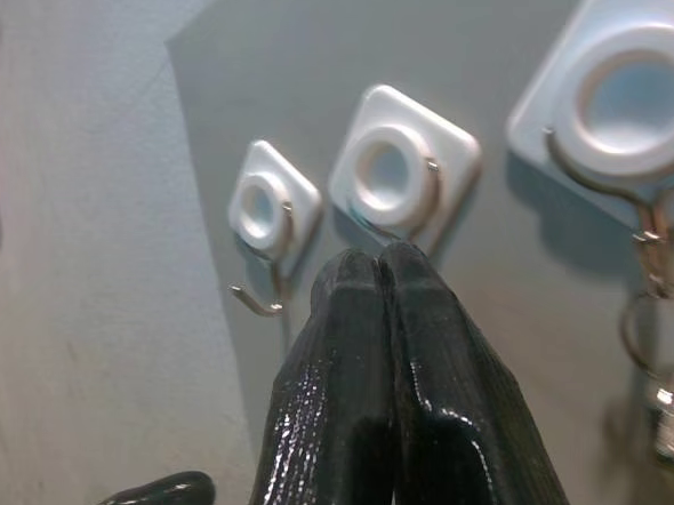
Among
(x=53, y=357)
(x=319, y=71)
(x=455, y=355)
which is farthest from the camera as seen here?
(x=53, y=357)

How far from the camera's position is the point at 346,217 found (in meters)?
0.159

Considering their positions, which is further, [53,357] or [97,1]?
[53,357]

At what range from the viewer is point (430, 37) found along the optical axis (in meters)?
0.127

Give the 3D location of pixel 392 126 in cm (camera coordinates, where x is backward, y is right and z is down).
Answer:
(-13.3, 1.6, -3.6)

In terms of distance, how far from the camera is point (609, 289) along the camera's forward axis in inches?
4.17

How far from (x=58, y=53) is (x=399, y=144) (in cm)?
31.3

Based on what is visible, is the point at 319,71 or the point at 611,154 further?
the point at 319,71

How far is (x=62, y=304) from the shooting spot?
0.396 metres

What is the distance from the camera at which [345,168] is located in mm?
147

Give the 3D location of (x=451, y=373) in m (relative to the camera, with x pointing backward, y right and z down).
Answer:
(-0.062, 0.015, 0.016)

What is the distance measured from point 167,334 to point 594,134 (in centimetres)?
24.3

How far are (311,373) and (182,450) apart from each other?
0.843ft

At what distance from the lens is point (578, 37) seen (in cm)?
9.8

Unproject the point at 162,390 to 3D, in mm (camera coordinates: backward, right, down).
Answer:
(-286, -106, 83)

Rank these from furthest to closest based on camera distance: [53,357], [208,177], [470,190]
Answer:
[53,357], [208,177], [470,190]

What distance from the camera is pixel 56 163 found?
1.179 feet

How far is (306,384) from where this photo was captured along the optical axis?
61mm

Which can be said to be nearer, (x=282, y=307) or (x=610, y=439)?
(x=610, y=439)

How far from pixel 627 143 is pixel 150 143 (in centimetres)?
23.1

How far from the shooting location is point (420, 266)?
3.39 inches

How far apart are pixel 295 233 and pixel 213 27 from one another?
99 millimetres

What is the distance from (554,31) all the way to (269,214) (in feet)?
0.371
